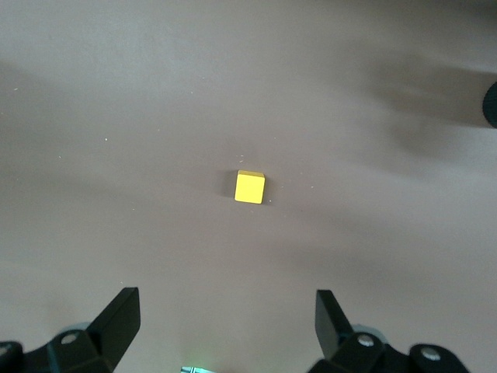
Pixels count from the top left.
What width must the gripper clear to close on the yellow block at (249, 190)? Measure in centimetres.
5.0 cm
